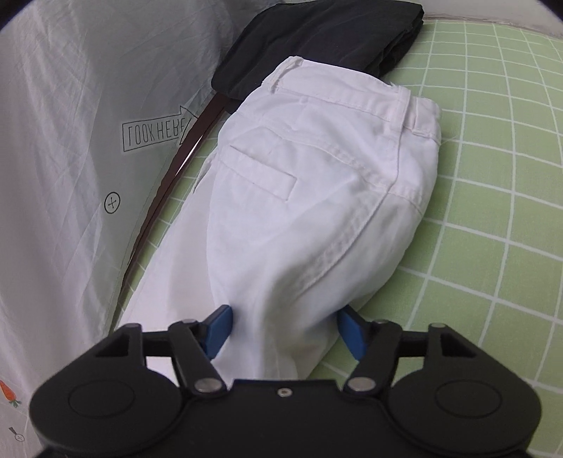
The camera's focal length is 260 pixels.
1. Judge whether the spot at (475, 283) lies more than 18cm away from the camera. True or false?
false
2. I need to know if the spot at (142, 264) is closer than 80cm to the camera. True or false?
true
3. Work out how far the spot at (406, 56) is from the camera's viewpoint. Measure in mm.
234mm
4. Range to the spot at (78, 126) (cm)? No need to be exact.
22cm
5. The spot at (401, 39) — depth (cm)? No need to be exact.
22cm
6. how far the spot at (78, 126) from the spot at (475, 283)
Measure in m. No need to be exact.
0.41m
